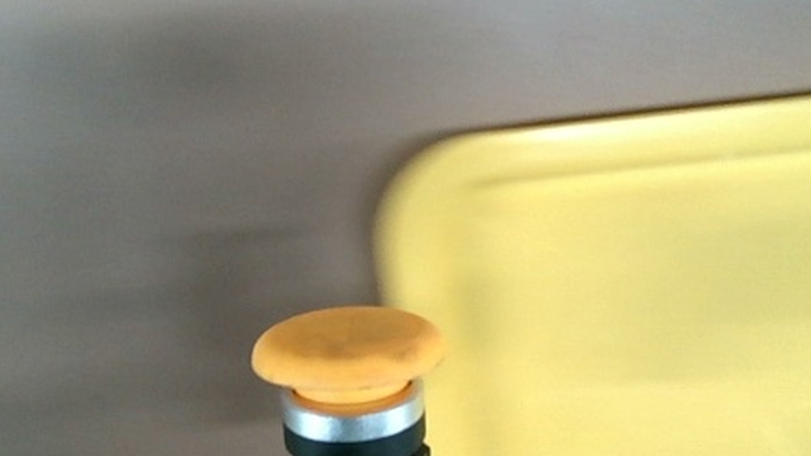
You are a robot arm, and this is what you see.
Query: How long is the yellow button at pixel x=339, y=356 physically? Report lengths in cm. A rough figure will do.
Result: It's 4 cm long.
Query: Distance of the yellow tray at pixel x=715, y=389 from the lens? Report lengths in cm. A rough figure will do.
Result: It's roughly 29 cm from the lens.
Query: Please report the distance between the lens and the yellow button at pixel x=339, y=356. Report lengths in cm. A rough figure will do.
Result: Looks like 14 cm.
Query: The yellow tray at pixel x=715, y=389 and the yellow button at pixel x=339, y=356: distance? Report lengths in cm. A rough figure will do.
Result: Close to 21 cm.
